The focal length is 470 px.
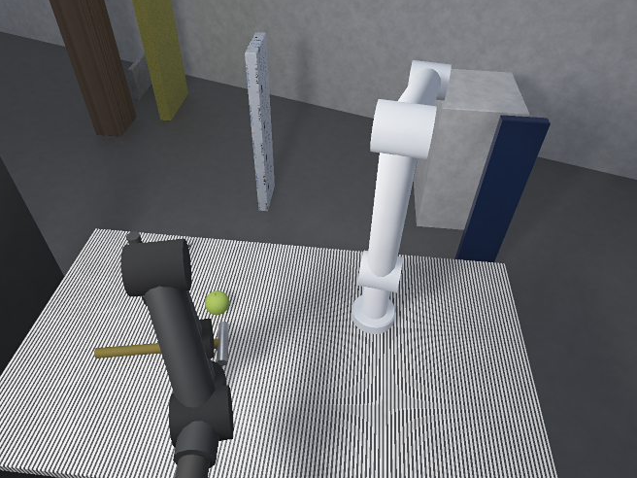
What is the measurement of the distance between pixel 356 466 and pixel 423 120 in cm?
69.2

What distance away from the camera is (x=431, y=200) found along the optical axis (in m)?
2.57

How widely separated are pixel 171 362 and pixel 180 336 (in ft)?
0.14

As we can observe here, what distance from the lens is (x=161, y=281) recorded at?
0.69 metres

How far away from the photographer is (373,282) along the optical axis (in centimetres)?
108.1

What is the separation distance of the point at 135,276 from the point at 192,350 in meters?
0.14

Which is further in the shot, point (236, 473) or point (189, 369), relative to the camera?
point (236, 473)

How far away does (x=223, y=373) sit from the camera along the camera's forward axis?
107.3 centimetres

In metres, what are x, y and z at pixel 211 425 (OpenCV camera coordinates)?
(-0.158, 0.276, 0.702)

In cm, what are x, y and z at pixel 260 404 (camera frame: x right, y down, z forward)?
(-12.8, 36.9, 105.7)

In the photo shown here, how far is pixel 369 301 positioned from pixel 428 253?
4.875ft

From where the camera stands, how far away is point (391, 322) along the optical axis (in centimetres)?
118.9

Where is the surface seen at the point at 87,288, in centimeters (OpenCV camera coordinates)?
(-62.5, 13.3, 128.7)

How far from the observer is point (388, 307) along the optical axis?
121.5cm

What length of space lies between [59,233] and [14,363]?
5.519 ft

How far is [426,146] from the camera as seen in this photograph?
73.4 cm

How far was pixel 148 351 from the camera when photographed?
3.698ft

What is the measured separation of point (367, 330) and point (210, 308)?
40.0 cm

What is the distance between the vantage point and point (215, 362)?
1.09 m
